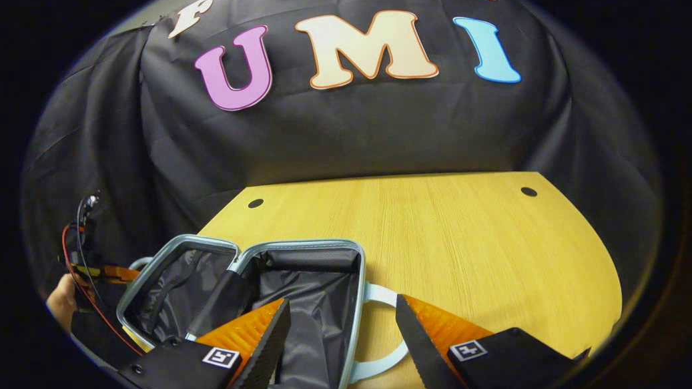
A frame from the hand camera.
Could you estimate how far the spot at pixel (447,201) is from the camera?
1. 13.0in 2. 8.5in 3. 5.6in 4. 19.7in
4

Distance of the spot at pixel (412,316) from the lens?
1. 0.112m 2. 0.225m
1

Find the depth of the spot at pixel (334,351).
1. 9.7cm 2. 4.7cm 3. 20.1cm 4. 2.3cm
3

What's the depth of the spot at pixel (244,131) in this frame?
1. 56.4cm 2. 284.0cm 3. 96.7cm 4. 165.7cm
1

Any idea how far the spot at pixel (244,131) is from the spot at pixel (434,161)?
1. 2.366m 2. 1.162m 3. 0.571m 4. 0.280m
3

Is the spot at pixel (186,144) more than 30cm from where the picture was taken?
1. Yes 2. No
1

